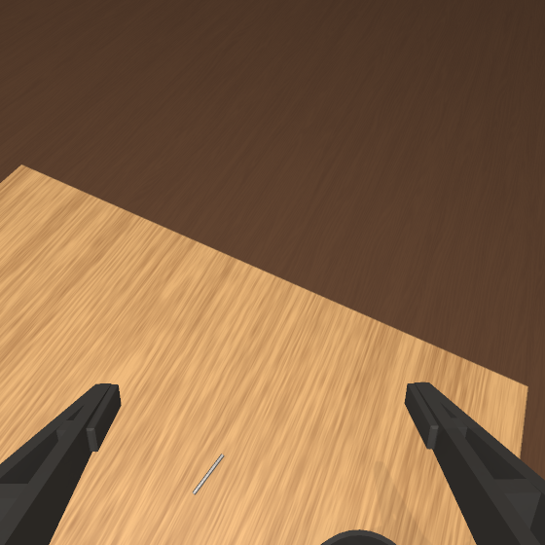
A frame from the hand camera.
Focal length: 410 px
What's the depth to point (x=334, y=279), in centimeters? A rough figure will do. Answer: approx. 135 cm
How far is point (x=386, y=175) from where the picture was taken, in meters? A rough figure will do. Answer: approx. 1.62 m
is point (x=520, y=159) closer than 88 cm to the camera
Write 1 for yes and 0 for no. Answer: 0
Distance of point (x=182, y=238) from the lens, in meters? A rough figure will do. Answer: approx. 0.48 m
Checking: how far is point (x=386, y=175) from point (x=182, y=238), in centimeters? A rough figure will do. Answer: approx. 132 cm
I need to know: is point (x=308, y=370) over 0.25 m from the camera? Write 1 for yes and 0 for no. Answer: 1
